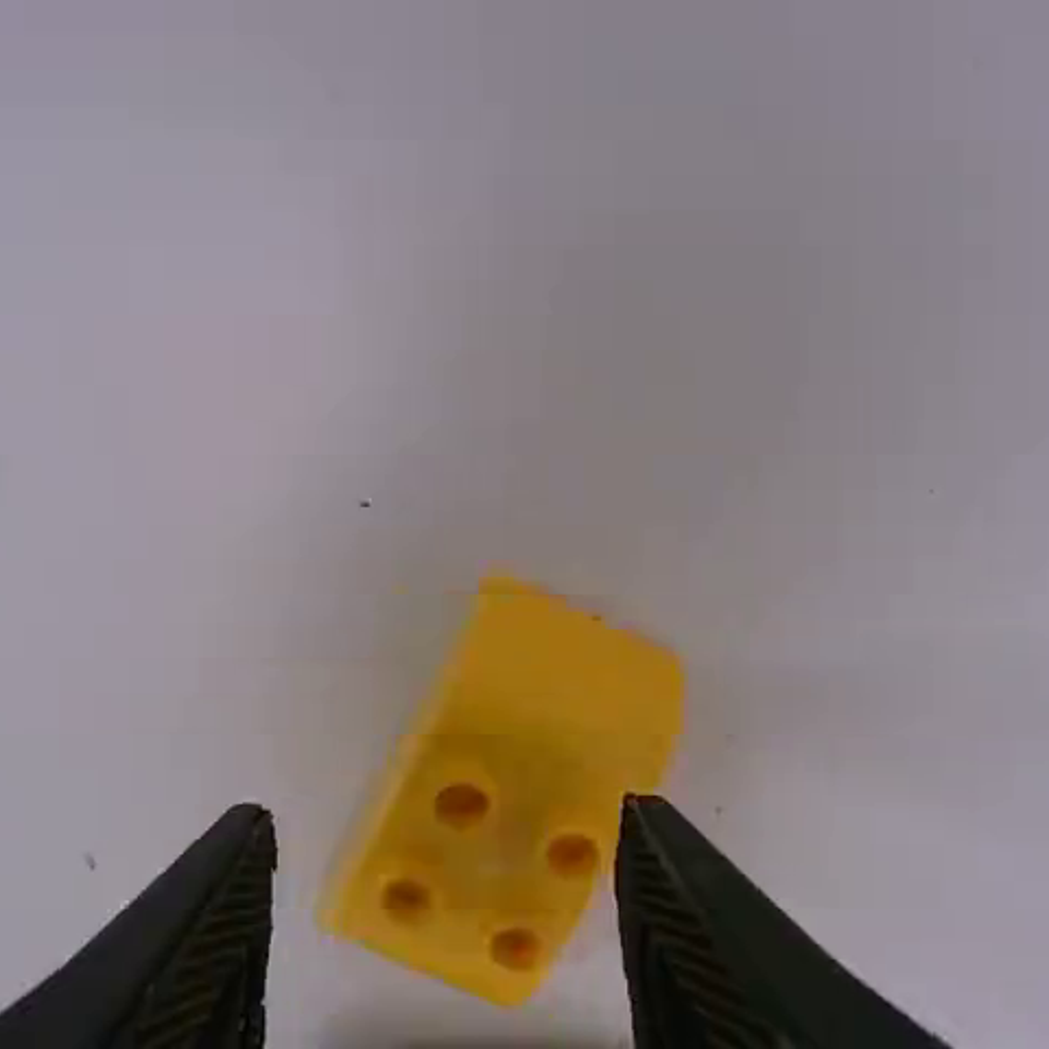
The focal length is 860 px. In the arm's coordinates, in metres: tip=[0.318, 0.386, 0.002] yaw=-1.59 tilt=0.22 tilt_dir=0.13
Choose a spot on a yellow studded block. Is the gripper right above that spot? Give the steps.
Yellow studded block: pixel (503, 796)
Where the gripper would land: (456, 772)
Offset right in the image ≈ 0.006 m
Offset up in the image ≈ -0.004 m
Image right, in the arm's axes = (cos(yaw), sin(yaw)) = (cos(-1.59), sin(-1.59)) = (-0.019, -1.000)
Image up, in the arm's axes = (-sin(yaw), cos(yaw)) = (1.000, -0.019)
Move = offset right × image right + offset up × image up = 0.006 × (-0.019, -1.000) + (-0.004) × (1.000, -0.019) = (-0.004, -0.006) m
New position = tip + move = (0.318, 0.386) + (-0.004, -0.006) = (0.314, 0.380) m
Distance to move = √((-0.004)² + (-0.006)²) = 0.007 m
Lined up (within 0.02 m)? 0.007 < 0.02, so yes
